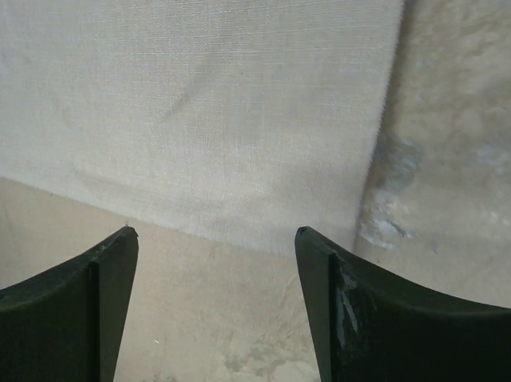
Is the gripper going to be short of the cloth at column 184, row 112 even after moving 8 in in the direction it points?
No.
